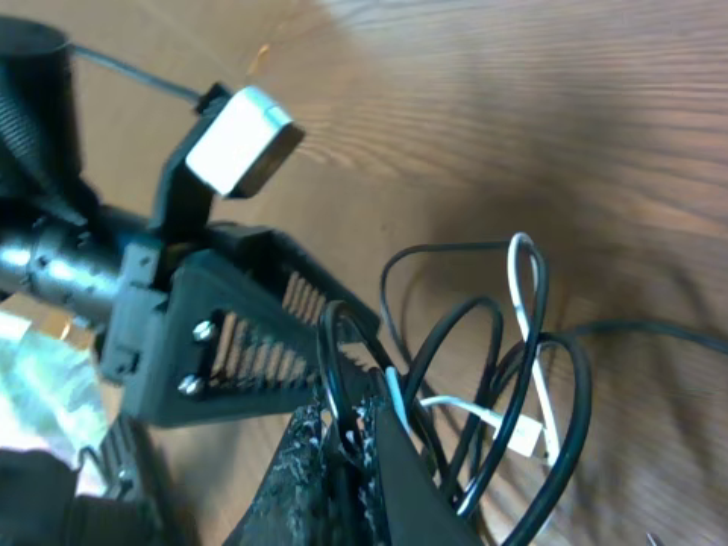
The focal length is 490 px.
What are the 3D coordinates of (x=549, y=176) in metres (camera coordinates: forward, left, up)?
(0.339, -0.123, 0.065)

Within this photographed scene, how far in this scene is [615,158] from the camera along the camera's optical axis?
0.311 meters

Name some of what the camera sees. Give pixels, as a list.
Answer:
- white cord [513, 267]

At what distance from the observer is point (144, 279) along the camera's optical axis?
0.174m

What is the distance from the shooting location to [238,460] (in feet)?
1.416

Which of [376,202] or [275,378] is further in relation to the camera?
[376,202]

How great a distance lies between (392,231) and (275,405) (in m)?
0.265

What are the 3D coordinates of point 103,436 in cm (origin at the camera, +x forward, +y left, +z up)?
(60.2, 33.3, -20.9)

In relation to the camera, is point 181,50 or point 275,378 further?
point 181,50

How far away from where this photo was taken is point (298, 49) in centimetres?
79.7

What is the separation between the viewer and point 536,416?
273 millimetres

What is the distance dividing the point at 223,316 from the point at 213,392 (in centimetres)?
2.9

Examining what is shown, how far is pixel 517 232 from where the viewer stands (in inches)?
13.03

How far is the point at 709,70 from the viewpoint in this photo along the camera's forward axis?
0.296 metres

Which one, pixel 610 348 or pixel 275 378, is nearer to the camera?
pixel 275 378

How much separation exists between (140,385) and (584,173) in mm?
286

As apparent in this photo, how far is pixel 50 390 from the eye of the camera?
2.998ft

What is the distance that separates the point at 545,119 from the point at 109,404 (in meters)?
0.682
